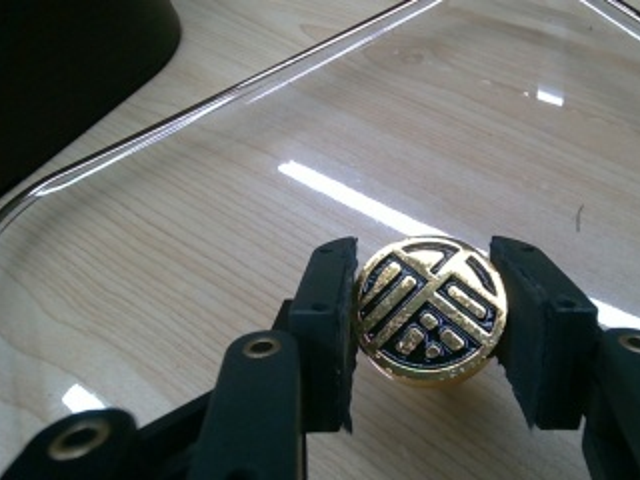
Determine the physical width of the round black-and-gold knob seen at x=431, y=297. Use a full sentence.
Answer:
The physical width of the round black-and-gold knob seen at x=431, y=297 comes out to 3 centimetres.
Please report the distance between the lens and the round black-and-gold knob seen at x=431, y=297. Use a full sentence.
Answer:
The estimated depth of the round black-and-gold knob seen at x=431, y=297 from the camera is 9 centimetres.
